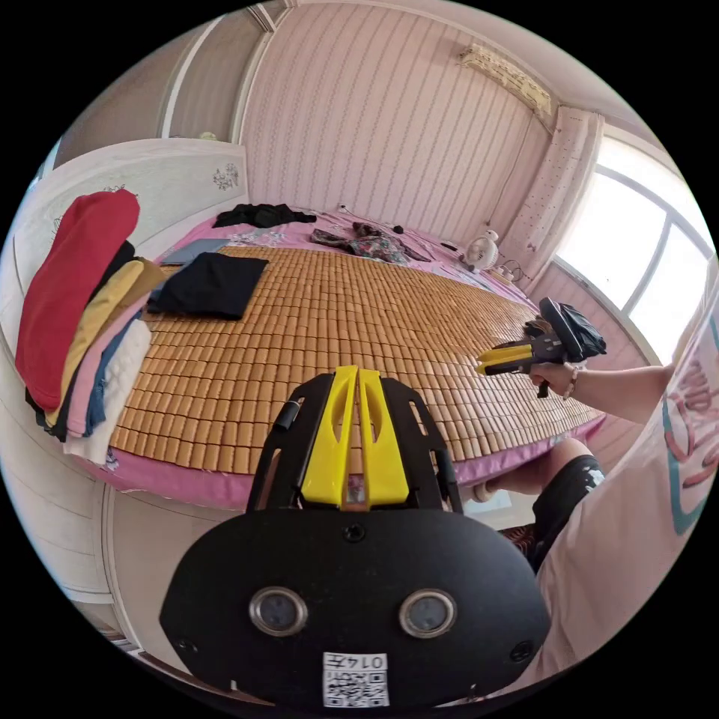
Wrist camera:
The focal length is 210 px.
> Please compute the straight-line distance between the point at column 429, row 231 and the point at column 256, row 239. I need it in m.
1.741 m
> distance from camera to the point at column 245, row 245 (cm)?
77.4 cm
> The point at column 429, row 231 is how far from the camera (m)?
1.851 m
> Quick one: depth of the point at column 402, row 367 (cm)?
46.8 cm
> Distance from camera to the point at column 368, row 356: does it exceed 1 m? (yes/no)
no
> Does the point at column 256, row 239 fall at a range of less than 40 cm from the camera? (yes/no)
no
